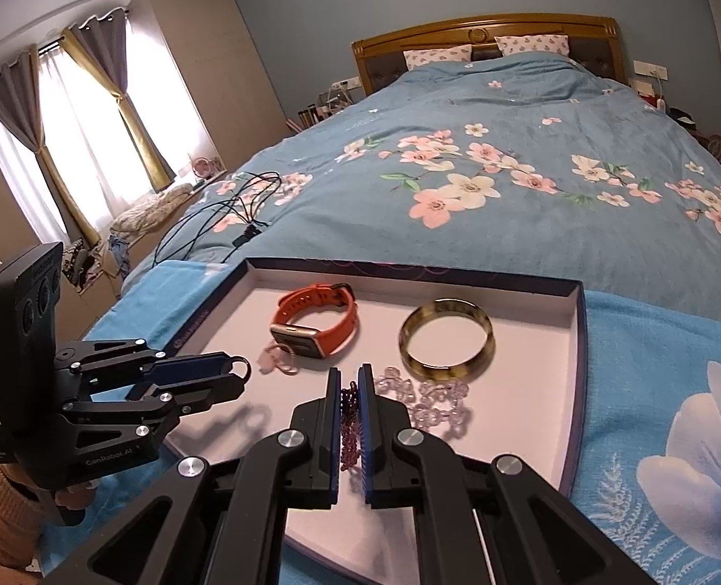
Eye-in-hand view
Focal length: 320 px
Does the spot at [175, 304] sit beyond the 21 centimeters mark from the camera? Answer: Yes.
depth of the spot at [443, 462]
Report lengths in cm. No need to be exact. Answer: 7
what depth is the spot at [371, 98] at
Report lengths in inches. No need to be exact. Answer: 58
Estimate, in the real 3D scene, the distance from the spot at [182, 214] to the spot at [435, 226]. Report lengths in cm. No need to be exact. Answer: 215
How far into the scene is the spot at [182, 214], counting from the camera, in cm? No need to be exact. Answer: 200
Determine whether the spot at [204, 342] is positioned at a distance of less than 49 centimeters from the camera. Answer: Yes.
